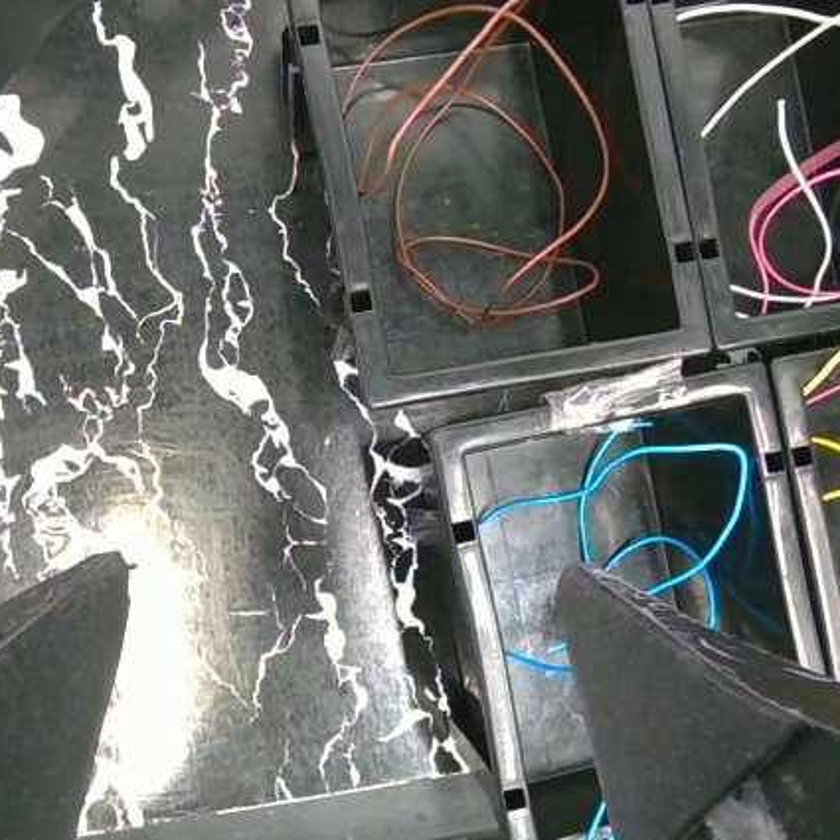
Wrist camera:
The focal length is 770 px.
The lateral move that lines the hand up with the black tray near (x=420, y=354) is 2.6 cm to the right.
The fingertips would draw level with the black tray near (x=420, y=354) after a forward move of 16.7 cm.
